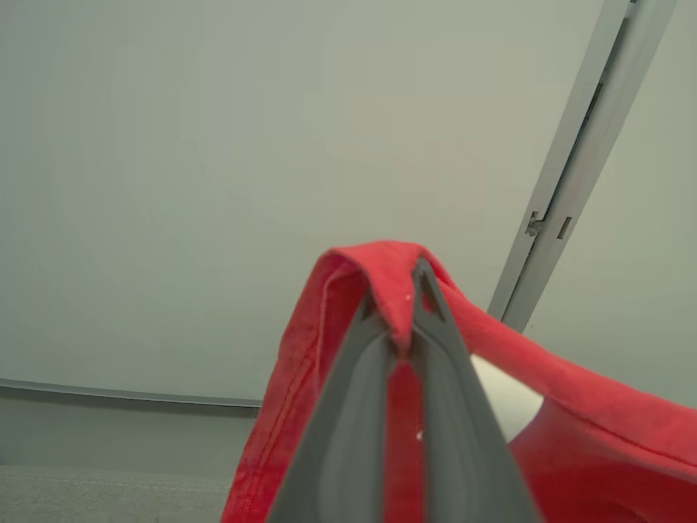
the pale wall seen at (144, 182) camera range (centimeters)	45.9
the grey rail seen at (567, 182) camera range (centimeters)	42.9
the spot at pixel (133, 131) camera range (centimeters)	42.6
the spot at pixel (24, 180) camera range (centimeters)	46.5
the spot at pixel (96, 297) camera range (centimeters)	55.8
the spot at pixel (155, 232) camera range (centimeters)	49.5
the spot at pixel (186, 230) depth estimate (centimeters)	49.1
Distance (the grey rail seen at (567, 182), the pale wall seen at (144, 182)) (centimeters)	53.5
